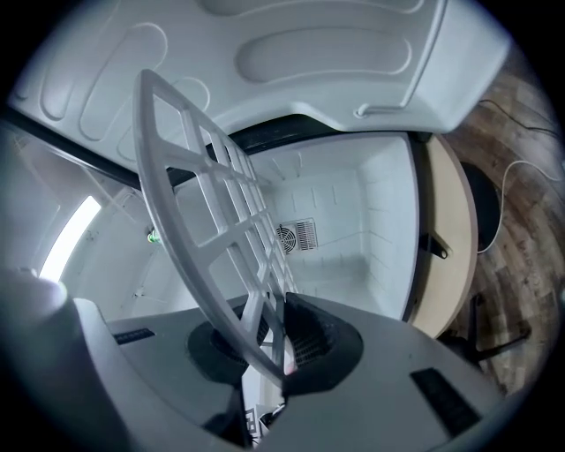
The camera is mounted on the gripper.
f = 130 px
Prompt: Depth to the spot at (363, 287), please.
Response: Close to 344 millimeters.

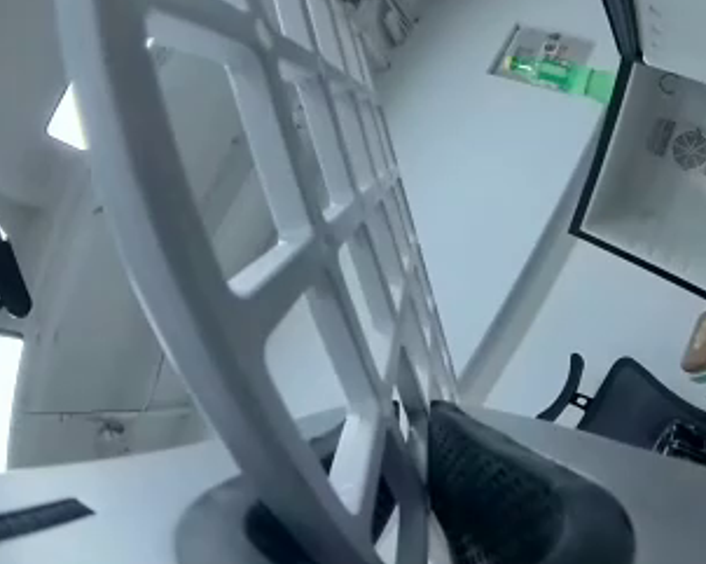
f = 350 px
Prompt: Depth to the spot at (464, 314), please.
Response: Close to 1672 millimeters.

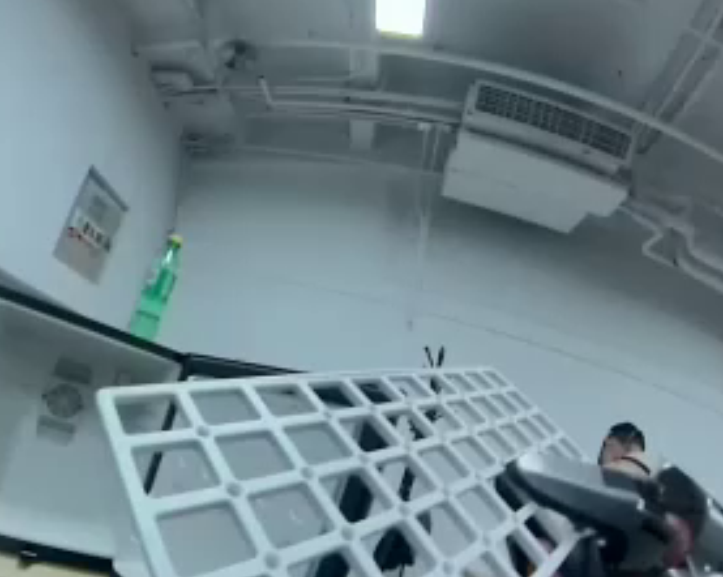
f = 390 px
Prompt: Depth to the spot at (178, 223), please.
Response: Close to 2600 millimeters.

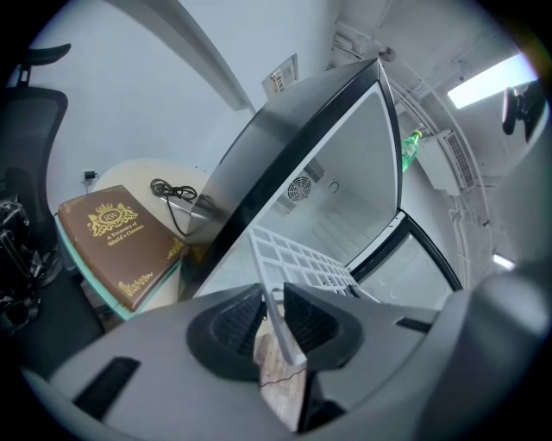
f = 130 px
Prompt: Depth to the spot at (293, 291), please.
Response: Close to 89 millimeters.

